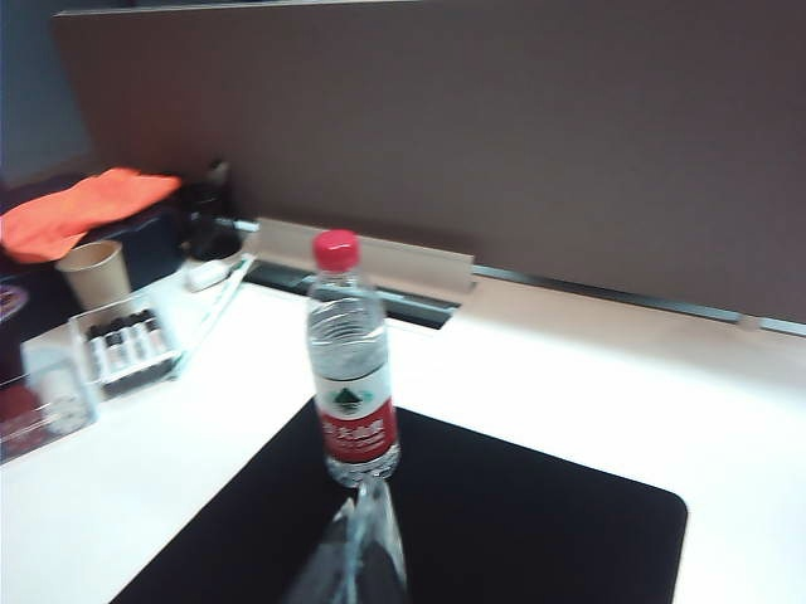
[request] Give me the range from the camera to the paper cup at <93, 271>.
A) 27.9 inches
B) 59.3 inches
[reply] A) 27.9 inches
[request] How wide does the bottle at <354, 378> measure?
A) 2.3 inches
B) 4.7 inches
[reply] A) 2.3 inches
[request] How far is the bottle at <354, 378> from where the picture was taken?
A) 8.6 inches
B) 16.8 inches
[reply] B) 16.8 inches
